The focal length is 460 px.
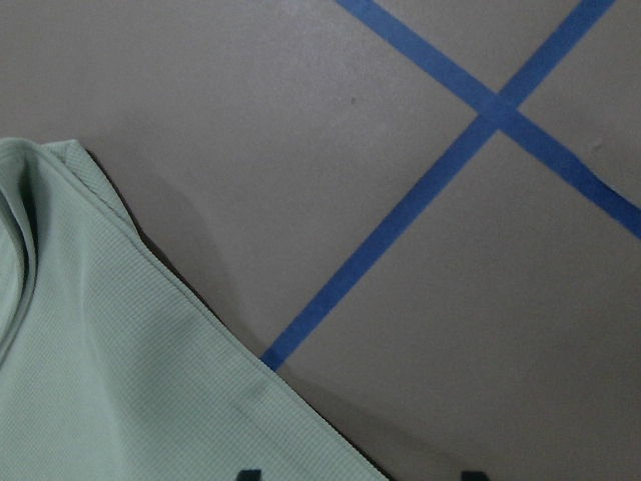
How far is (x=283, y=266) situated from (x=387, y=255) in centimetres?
4.9

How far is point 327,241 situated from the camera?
0.213 metres

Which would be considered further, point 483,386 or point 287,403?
point 287,403

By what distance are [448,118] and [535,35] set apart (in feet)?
0.153

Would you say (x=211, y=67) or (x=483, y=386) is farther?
(x=211, y=67)

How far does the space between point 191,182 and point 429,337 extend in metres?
0.138

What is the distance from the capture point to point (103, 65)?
25.6 centimetres

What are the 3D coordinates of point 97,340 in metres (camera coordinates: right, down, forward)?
(-0.112, 0.050, 0.231)

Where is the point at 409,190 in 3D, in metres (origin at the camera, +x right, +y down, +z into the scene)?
(0.038, -0.021, 0.202)

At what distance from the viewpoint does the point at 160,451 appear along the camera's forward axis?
0.730 feet

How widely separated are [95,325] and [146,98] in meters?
0.121

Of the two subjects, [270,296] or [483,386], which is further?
[270,296]

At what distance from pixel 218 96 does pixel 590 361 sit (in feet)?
0.667

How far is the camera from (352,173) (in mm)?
210

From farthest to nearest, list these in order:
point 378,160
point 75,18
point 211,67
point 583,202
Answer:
1. point 75,18
2. point 211,67
3. point 378,160
4. point 583,202

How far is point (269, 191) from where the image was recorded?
223 millimetres

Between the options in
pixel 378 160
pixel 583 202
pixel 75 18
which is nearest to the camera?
pixel 583 202

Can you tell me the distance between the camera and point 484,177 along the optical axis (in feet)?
0.631

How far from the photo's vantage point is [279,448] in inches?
8.34

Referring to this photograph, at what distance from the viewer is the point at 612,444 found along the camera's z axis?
0.573ft

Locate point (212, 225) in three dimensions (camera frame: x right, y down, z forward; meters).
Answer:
(-0.054, -0.007, 0.232)

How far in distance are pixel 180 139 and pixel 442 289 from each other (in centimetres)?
15.0

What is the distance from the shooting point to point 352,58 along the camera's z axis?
0.696 feet
